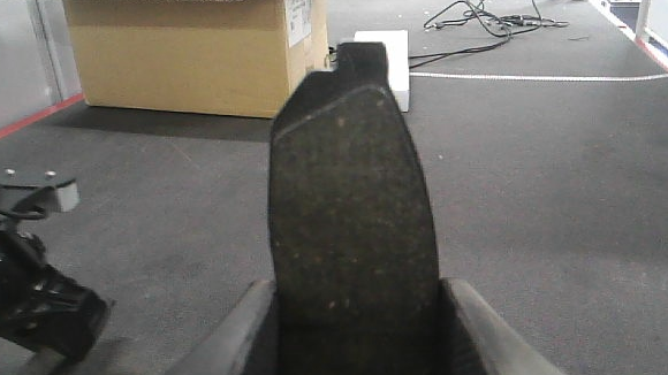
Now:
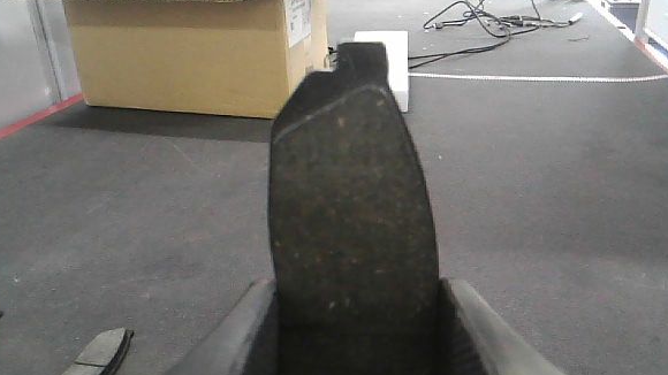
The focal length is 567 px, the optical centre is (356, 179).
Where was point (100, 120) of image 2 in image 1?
[100, 120]
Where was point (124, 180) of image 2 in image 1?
[124, 179]
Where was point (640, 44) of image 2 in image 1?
[641, 43]
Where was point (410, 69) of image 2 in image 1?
[411, 69]
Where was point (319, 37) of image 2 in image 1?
[319, 37]
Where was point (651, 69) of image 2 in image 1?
[651, 68]
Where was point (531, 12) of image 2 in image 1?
[532, 11]
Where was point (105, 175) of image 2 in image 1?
[105, 175]
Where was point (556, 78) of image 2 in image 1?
[557, 78]
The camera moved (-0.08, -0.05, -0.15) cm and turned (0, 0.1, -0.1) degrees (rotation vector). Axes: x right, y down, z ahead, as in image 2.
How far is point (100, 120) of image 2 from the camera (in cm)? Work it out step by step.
In image 1: (100, 120)
Lens distortion: small
With the camera's turn undone = (100, 120) rotated by (0, -0.1, 0.1) degrees = (99, 120)
Disparity in x = 99 - 100 = -1 px, too small to triangulate
Depth by eye: about 114.3 cm
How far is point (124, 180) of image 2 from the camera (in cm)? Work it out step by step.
In image 1: (124, 179)
Lens distortion: small
With the camera's turn undone = (124, 179) rotated by (0, -0.1, 0.1) degrees = (123, 179)
Disparity in x = 123 - 124 = -1 px, too small to triangulate
Depth by eye: about 87.9 cm
